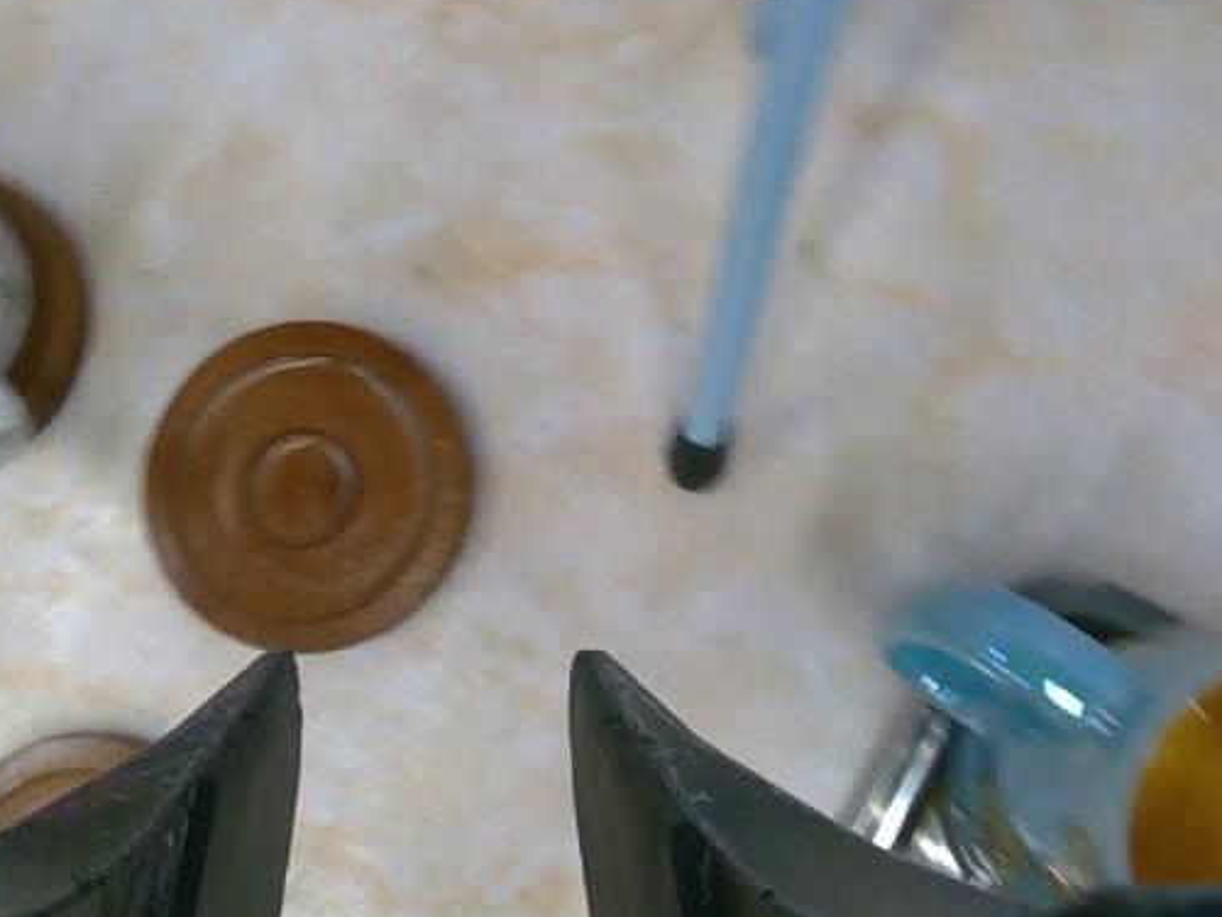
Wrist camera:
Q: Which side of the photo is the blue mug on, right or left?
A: right
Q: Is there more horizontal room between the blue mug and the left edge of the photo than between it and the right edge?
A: yes
